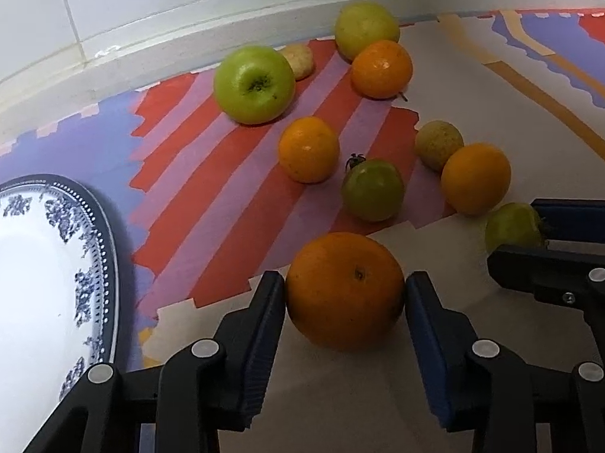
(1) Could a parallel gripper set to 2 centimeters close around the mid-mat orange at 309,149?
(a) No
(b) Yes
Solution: a
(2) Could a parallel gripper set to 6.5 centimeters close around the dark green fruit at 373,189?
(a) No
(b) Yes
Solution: b
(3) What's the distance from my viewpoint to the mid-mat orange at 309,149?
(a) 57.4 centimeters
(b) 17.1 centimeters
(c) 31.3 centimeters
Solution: b
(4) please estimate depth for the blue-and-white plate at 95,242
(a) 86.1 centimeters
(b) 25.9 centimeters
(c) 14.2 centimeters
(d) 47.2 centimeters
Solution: c
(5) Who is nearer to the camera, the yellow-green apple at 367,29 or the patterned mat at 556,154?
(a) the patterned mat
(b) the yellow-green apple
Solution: a
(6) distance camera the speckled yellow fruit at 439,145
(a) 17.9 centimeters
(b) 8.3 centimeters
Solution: a
